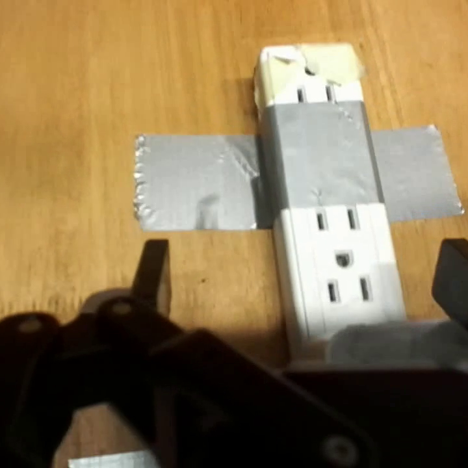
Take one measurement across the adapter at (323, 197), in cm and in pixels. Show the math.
Actual size ≈ 4.7 cm
Endpoints: (271, 207), (381, 188)
Size in pixels = √((381 − 271)² + (207 − 188)²) = 112 px
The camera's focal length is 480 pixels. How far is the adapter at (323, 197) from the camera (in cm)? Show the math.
Depth = focal length × actual size ÷ size in pixels = 480 × 4.7 ÷ 112 = 20.1 cm
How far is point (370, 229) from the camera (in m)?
0.196
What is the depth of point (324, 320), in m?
0.184
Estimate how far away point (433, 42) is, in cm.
26.0
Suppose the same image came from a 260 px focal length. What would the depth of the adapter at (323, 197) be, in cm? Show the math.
Depth = focal length × actual size ÷ size in pixels = 260 × 4.7 ÷ 112 = 10.9 cm
